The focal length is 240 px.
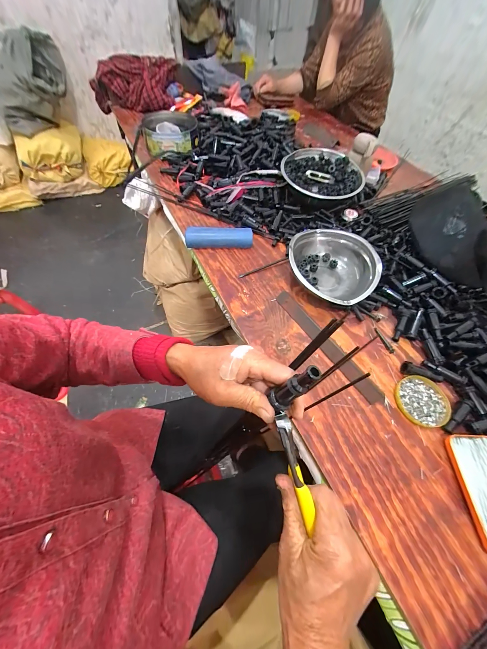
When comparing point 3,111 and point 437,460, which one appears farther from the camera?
point 3,111

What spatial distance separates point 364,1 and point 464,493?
1735mm

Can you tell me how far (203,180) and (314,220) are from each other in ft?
1.255

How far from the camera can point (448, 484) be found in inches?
13.94

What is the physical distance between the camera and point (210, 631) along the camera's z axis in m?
0.508

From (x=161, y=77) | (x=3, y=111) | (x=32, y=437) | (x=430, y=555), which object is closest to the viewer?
(x=32, y=437)

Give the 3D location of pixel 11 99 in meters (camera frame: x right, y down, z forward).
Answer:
(-1.498, -1.450, 1.547)

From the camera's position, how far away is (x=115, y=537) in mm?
237

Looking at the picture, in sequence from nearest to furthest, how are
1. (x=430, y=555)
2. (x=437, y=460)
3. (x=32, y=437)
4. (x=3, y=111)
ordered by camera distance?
(x=32, y=437) → (x=430, y=555) → (x=437, y=460) → (x=3, y=111)

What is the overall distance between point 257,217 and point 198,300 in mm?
502

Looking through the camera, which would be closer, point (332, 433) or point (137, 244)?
point (332, 433)

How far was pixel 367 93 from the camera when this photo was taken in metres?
1.203

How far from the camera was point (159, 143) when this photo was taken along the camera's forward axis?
796mm

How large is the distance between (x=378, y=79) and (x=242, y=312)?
4.911 feet

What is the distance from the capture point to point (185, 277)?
3.123 feet

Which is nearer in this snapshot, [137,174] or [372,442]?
[372,442]

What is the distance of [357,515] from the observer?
328 mm

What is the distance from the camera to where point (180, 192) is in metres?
0.708

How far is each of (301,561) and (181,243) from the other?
0.901 metres

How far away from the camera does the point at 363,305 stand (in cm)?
51.8

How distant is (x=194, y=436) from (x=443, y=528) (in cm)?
42.3

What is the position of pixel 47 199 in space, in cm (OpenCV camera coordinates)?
(-148.0, -94.1, 181.1)

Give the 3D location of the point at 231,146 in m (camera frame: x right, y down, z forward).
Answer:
(-0.039, -0.567, 0.764)
